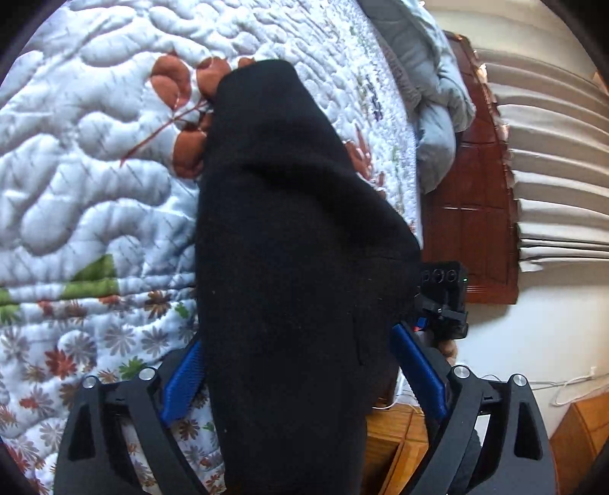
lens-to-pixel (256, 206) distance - 8.9 centimeters.
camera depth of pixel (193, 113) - 7.6 centimeters.
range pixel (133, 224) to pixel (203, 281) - 3.4 centimeters.
